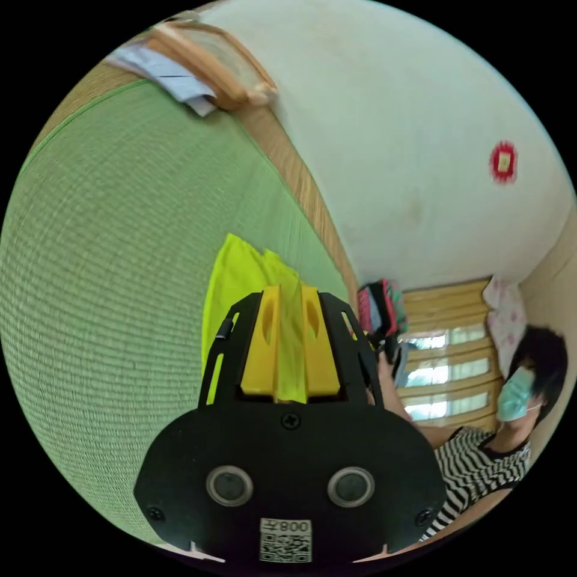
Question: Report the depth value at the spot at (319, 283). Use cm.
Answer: Looks like 56.0 centimeters.

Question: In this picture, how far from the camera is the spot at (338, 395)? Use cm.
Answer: Its depth is about 6.3 centimeters.

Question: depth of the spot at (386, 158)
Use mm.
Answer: Approximately 497 millimeters.

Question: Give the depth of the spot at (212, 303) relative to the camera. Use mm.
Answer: Its depth is about 201 millimeters.

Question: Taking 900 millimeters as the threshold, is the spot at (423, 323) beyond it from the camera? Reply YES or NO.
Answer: YES

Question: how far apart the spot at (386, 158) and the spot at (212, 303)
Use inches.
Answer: I'd say 31.7 inches.

